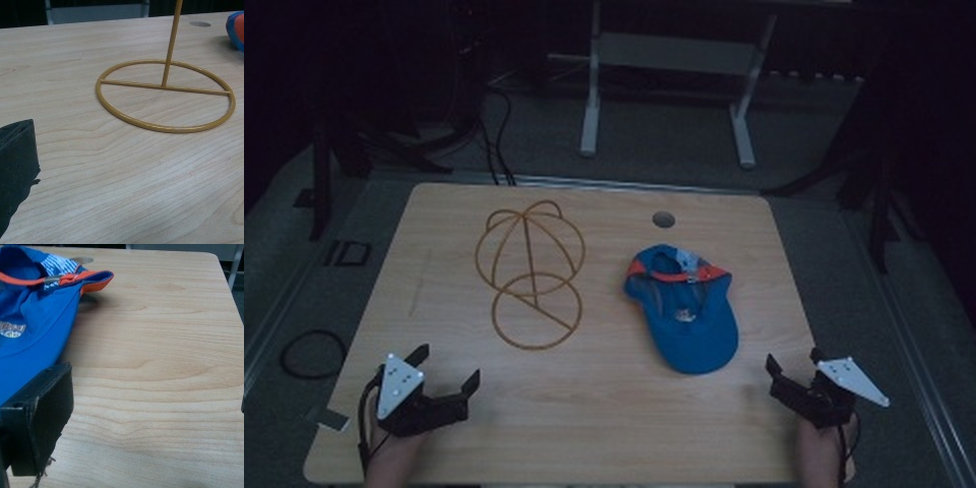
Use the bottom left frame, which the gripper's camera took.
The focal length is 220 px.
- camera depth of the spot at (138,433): 5.5 inches
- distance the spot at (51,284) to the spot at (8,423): 8.9 inches
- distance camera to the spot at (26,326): 8.9 inches
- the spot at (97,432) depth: 5.6 inches
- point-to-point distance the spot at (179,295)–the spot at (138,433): 8.4 inches
